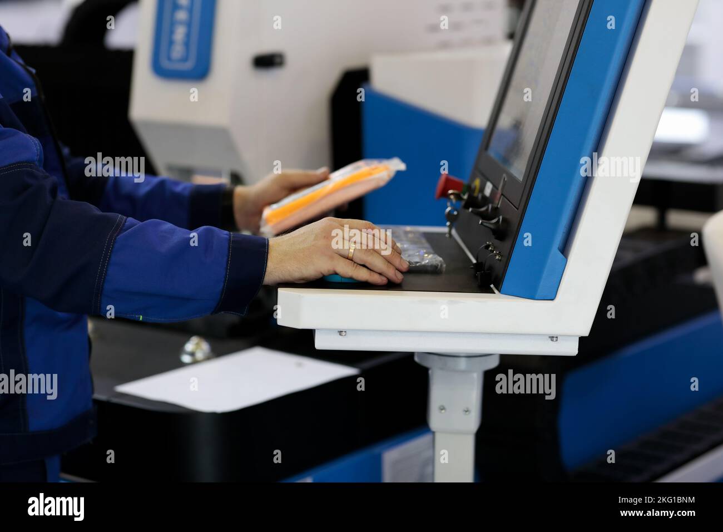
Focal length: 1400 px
Q: what is distance of the transparent plastic packaging @ [329, 194] to the camera
In centimeters, please. Just the number.
A: 162
Q: What is the depth value of the white paper sheet @ [236, 380]? In centimeters, please. Just the number.
A: 184
Q: How far is it from the white paper sheet @ [236, 380] over to the transparent plastic packaging @ [329, 194]? In centimeters, please. Just the number.
A: 34
